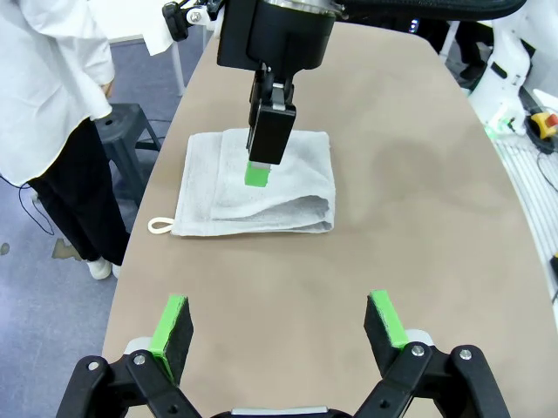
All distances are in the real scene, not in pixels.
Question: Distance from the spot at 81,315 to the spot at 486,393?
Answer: 1458 mm

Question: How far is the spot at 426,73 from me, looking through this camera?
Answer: 635 mm

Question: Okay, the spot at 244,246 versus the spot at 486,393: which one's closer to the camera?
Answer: the spot at 486,393

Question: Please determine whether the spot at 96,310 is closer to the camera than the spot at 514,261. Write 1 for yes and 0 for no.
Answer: 0

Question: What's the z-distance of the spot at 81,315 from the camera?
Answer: 1138 mm

